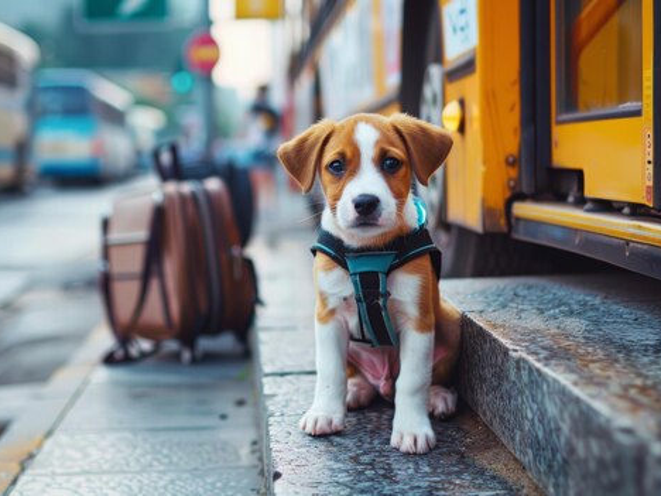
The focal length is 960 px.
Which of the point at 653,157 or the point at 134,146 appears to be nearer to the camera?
the point at 653,157

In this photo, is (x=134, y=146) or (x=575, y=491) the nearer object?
(x=575, y=491)

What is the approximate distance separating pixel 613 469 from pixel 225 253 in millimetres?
3098

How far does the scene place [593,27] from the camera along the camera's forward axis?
302cm

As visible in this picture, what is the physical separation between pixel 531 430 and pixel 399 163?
711 millimetres

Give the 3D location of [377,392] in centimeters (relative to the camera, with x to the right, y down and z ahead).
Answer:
(14, 43, 287)

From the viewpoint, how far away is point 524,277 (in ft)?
11.3

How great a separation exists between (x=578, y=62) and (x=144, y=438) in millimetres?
1960

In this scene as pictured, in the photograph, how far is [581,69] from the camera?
313 centimetres

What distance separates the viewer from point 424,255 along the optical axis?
8.04 feet

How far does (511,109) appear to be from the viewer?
338 cm

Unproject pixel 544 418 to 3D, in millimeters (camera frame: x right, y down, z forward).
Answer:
(434, 347, 1968)

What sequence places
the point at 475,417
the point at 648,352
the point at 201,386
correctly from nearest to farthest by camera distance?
the point at 648,352 → the point at 475,417 → the point at 201,386

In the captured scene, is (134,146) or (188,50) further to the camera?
(134,146)

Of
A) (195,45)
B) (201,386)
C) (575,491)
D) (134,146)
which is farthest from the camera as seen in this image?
(134,146)

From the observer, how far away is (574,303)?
283cm

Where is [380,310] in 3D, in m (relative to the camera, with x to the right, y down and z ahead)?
(0.13, 0.16, 2.42)

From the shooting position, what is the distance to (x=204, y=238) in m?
4.45

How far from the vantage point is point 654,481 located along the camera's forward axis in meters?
1.41

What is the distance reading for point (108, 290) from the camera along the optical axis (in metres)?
4.56

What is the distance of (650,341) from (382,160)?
0.75m

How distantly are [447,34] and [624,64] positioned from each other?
1.26 m

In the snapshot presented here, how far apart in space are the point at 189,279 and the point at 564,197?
1.82m
